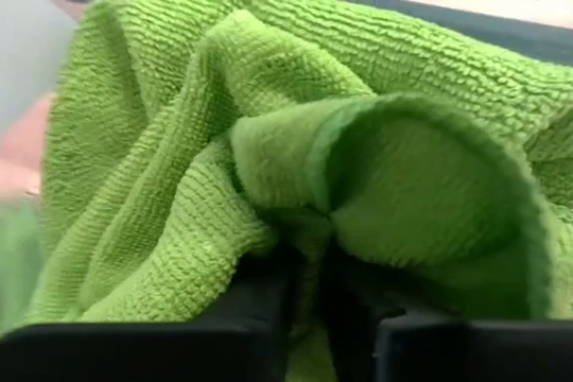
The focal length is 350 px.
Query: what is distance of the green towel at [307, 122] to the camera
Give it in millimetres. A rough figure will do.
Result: ~70 millimetres
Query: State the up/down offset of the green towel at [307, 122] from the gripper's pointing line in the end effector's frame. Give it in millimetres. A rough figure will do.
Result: 44 millimetres up
